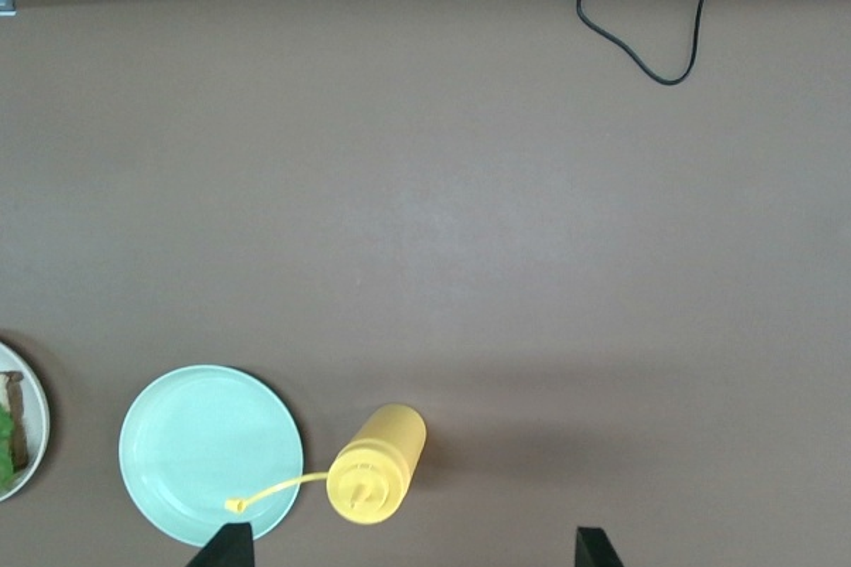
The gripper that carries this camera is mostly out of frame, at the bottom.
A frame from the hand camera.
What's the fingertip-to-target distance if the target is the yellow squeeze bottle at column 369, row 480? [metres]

About 0.264 metres.

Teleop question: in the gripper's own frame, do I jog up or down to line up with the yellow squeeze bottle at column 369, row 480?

Down.

